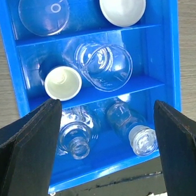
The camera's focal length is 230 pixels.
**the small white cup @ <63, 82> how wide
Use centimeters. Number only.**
4.6

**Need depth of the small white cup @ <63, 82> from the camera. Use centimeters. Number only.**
29.3

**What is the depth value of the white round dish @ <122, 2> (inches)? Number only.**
12.4

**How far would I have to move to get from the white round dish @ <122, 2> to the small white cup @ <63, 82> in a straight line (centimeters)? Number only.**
13.4

